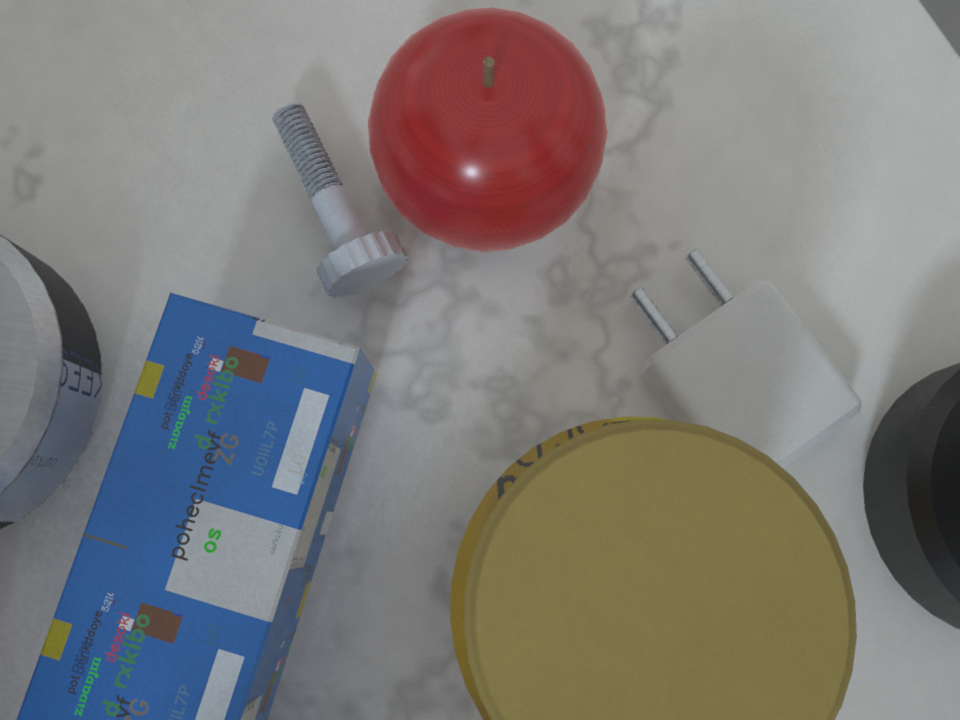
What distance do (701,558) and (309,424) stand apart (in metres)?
0.108

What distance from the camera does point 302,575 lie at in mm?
243

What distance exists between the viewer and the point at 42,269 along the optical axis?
0.252 meters

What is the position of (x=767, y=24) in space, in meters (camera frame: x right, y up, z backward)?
(0.085, 0.100, -0.289)

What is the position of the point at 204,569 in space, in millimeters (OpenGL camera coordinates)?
(-63, -48, -221)

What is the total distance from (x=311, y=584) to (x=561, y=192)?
4.81 inches

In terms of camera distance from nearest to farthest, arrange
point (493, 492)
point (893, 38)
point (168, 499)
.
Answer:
point (493, 492) < point (168, 499) < point (893, 38)

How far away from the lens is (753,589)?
0.149 meters

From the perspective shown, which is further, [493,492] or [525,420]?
[525,420]

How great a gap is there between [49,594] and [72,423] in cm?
4.9

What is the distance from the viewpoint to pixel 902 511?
0.237 m

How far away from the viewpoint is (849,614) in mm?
149

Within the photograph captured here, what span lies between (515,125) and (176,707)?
0.498 feet

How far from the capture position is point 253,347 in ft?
0.756

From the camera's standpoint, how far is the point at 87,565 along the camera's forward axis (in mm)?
222

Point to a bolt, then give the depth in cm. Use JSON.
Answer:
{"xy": [337, 213], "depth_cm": 26.1}

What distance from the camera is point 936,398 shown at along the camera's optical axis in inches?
9.32

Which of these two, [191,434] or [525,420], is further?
[525,420]
